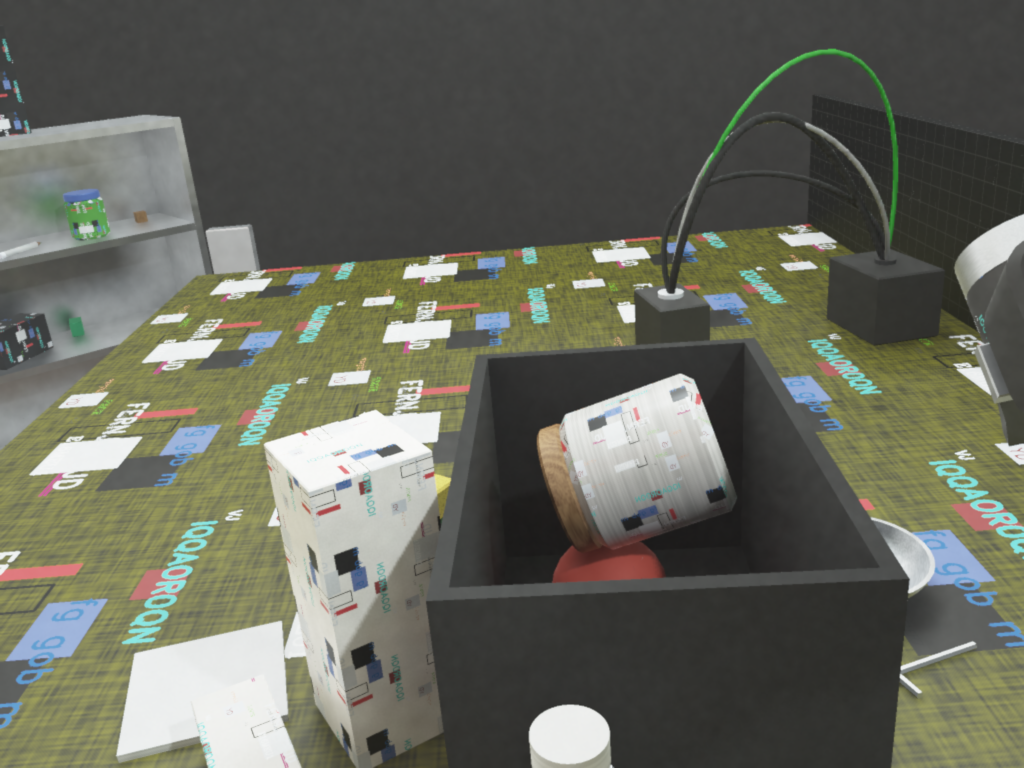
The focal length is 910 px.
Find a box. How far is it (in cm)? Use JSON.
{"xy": [363, 577], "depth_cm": 48.7}
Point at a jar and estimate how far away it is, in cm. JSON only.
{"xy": [635, 466], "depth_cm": 51.7}
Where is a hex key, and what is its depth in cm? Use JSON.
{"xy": [930, 662], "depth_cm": 56.9}
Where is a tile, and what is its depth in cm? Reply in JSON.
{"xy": [192, 677], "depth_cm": 60.8}
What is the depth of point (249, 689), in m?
0.538
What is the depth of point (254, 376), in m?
1.154
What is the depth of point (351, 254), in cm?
333.9
